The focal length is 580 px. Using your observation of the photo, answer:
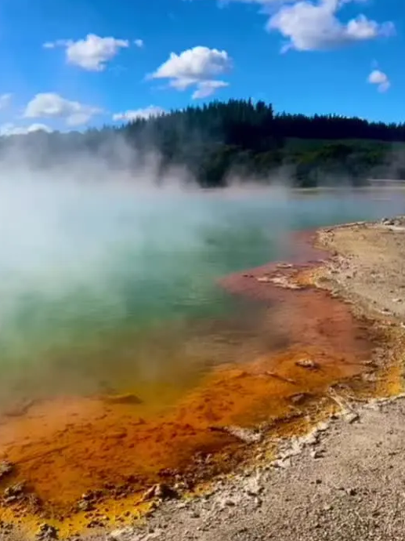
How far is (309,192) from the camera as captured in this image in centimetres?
6123

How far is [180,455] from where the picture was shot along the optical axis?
5.62 m

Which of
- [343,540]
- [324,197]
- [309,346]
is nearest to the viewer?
[343,540]

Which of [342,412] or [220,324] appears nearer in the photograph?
[342,412]

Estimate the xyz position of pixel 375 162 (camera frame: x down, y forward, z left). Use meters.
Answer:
(-14.11, 77.69, -22.71)

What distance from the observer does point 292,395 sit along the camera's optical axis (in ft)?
23.1

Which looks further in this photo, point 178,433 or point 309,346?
point 309,346

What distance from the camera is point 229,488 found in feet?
15.9

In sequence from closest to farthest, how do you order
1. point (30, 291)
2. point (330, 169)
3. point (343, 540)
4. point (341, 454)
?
point (343, 540) → point (341, 454) → point (30, 291) → point (330, 169)

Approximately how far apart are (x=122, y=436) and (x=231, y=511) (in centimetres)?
197

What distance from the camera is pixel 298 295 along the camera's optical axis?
1284 centimetres

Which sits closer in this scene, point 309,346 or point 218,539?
point 218,539

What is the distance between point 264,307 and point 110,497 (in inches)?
295

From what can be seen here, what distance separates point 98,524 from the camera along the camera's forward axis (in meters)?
4.43

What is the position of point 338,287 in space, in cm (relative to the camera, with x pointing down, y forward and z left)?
(38, 1320, -304)

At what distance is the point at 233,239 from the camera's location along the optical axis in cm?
2446

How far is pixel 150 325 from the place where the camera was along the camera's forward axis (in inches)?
420

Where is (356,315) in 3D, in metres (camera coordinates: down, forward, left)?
(0.82, 10.66, -2.80)

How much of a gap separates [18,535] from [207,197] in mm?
54222

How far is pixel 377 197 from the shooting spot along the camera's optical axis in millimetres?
53691

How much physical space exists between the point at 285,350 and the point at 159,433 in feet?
11.0

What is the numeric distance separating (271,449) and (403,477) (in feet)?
4.23

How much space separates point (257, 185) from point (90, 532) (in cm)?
6860
